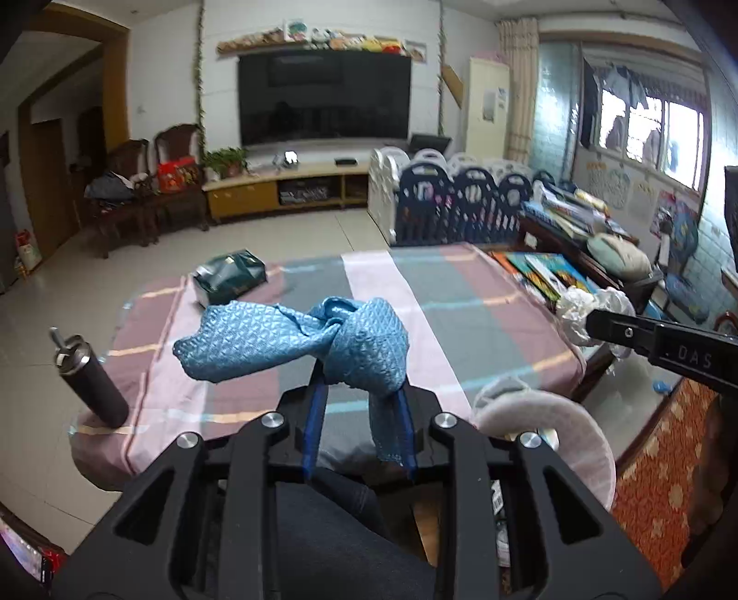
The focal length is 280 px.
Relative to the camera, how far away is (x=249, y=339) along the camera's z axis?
9.1 centimetres

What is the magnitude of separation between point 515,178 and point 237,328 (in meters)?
2.198

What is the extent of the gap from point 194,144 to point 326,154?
1362 mm

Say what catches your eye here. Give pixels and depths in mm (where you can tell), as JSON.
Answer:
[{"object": "blue textured cloth", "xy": [295, 337], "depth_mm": 100}, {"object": "black bottle", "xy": [90, 383]}, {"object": "checked table", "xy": [461, 296], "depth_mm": 624}]

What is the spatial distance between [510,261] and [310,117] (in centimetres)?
240.7

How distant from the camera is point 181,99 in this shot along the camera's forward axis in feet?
6.125

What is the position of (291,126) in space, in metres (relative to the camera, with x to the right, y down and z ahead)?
(-0.621, -1.616, 2.302)

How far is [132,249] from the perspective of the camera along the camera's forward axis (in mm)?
2043

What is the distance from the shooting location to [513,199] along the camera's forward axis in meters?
1.809

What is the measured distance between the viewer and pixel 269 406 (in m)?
0.388

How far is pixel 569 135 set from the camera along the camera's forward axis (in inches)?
74.02

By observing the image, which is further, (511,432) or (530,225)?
(530,225)

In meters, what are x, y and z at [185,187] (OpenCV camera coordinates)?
(-1.495, -0.950, 2.010)

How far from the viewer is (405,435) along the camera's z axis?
74mm

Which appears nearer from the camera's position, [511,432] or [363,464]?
[363,464]

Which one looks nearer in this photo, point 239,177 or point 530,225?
point 530,225

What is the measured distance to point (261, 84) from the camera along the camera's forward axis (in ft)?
6.473

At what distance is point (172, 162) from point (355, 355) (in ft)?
8.591
